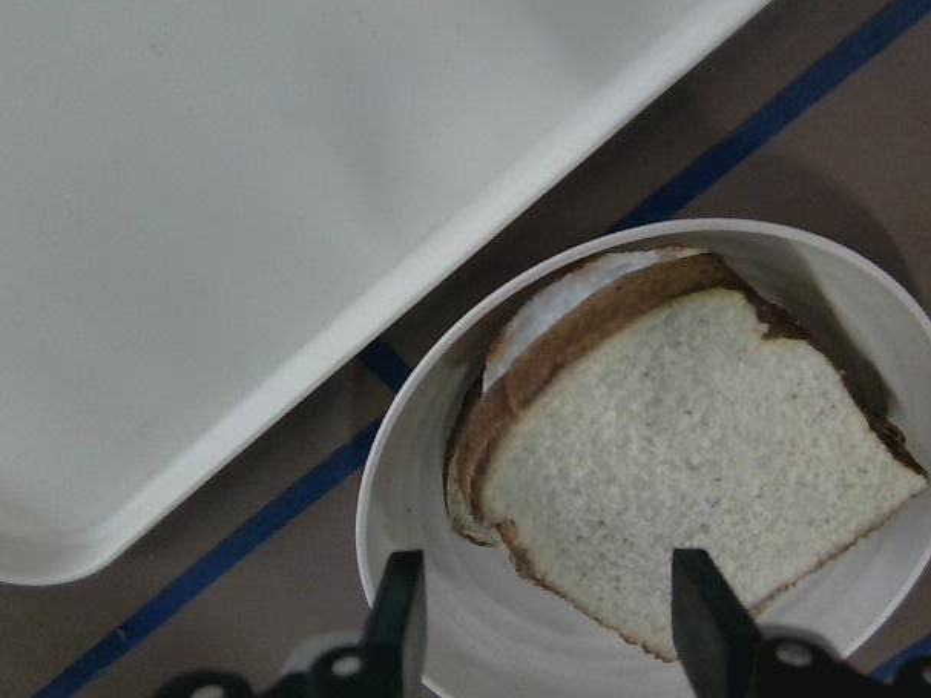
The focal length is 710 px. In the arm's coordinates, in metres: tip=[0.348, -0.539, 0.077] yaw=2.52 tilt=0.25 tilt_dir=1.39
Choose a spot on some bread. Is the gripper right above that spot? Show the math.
Bread: pixel (677, 414)
Spot straight below the gripper: (523, 500)
Error right in the image: about 0.041 m
Error up in the image: about 0.023 m
Image right, in the arm's axes = (cos(yaw), sin(yaw)) = (cos(2.52), sin(2.52)) = (-0.813, 0.582)
Image up, in the arm's axes = (-sin(yaw), cos(yaw)) = (-0.582, -0.813)
Move = error right * image right + error up * image up = 0.041 * (-0.813, 0.582) + 0.023 * (-0.582, -0.813) = (-0.047, 0.005) m
Goal = tip + move = (0.348, -0.539) + (-0.047, 0.005) = (0.301, -0.534) m
Distance to move = sqrt((-0.047)^2 + 0.005^2) = 0.047 m
Lined up (within 0.02 m)? 0.047 >= 0.02, so no
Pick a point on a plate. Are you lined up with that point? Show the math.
Plate: pixel (506, 637)
Spot straight below the gripper: (523, 500)
Error right in the image: about -0.001 m
Error up in the image: about -0.083 m
Image right, in the arm's axes = (cos(yaw), sin(yaw)) = (cos(2.52), sin(2.52)) = (-0.813, 0.582)
Image up, in the arm's axes = (-sin(yaw), cos(yaw)) = (-0.582, -0.813)
Move = error right * image right + error up * image up = -0.001 * (-0.813, 0.582) + (-0.083) * (-0.582, -0.813) = (0.049, 0.067) m
Goal = tip + move = (0.348, -0.539) + (0.049, 0.067) = (0.397, -0.472) m
Distance to move = sqrt(0.049^2 + 0.067^2) = 0.083 m
Lined up (within 0.02 m)? 0.083 >= 0.02, so no
